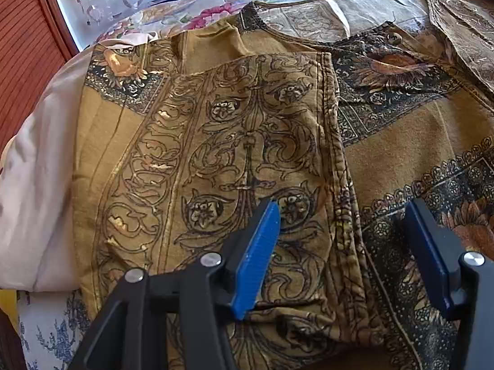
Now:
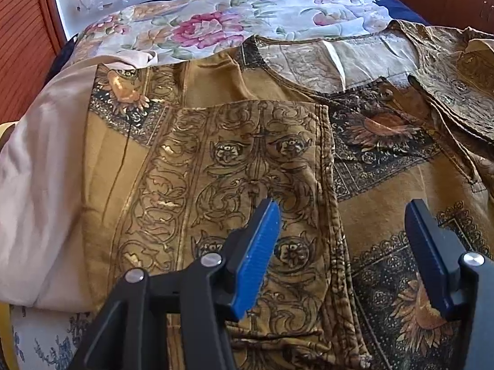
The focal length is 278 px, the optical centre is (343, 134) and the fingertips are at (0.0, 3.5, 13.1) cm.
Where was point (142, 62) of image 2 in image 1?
[141, 41]
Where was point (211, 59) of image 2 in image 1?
[210, 28]
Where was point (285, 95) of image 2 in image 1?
[286, 48]
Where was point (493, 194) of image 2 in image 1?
out of view
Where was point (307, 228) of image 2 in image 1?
[308, 177]
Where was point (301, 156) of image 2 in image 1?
[301, 100]
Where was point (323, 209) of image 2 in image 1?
[327, 154]
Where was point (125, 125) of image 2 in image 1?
[121, 96]
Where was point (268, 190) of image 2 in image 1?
[265, 139]
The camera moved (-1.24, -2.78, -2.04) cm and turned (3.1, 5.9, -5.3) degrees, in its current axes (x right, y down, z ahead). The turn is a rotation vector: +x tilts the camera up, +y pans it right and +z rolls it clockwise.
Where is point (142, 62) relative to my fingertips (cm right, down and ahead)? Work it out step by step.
In image 1: (141, 41)
Lens distortion: too large to triangulate
Depth by eye ~ 20.7 cm
Right of the camera ~ -19.2 cm
Down from the camera ~ -6.9 cm
Offset = (right, down, depth) - fingertips = (-19.2, -6.9, 20.7) - (0.0, 3.5, 13.1) = (-19.2, -10.4, 7.6) cm
Would the fingertips close on that exact spot? no
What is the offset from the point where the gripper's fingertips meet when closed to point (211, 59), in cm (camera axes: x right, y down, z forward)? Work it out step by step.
In image 1: (210, 28)
Lens distortion: too large to triangulate
Depth by eye ~ 23.6 cm
Right of the camera ~ -12.6 cm
Down from the camera ~ -7.2 cm
Offset = (right, down, depth) - fingertips = (-12.6, -7.2, 23.6) - (0.0, 3.5, 13.1) = (-12.6, -10.7, 10.5) cm
Would the fingertips close on that exact spot? no
